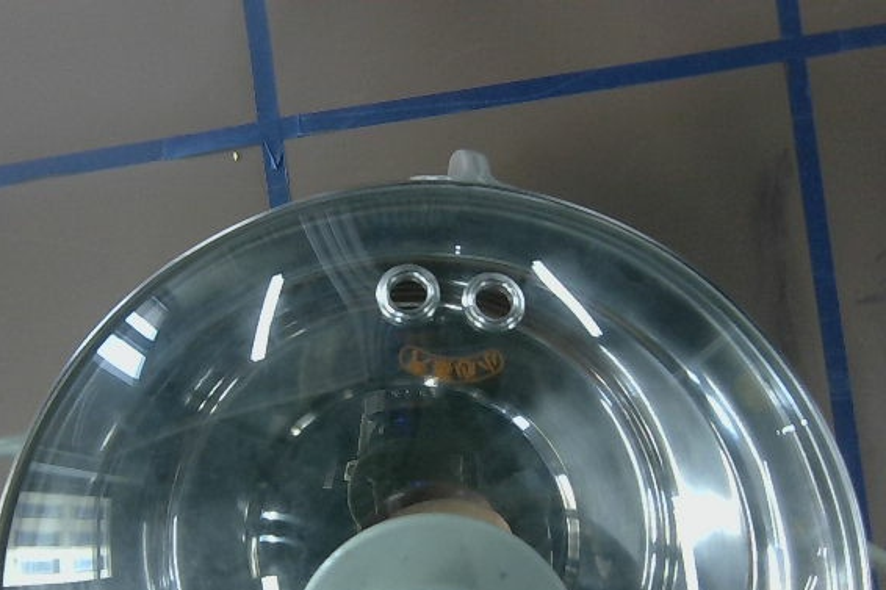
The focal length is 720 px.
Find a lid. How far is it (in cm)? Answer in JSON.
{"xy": [490, 351], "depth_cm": 27.0}
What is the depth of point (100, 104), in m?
0.33
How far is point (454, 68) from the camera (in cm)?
32.7
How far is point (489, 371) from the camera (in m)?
0.27
